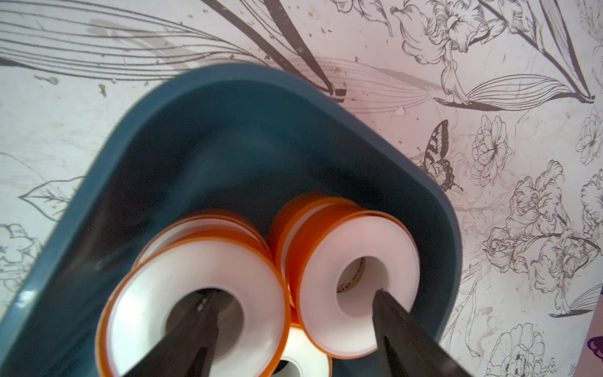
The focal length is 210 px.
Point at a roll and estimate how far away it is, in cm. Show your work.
Position in the image: (352, 255)
Opposite edges: (303, 327), (397, 220)
Span in the image = √((397 − 303)² + (327 − 220)²) = 142 px
Real span ≈ 6.8 cm
Distance from the camera = focal length × real span ÷ span in the image = 210 × 6.8 ÷ 142 = 10.1 cm
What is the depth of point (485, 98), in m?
0.201
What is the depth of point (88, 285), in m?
0.085
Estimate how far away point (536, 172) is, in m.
0.233
